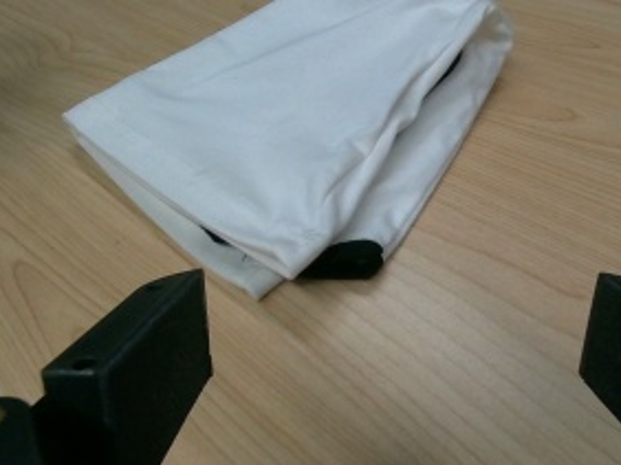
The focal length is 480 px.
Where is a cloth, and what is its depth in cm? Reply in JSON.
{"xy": [293, 122], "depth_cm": 22.5}
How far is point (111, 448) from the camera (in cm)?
6.5
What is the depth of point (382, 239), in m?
0.191
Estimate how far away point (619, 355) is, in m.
0.088
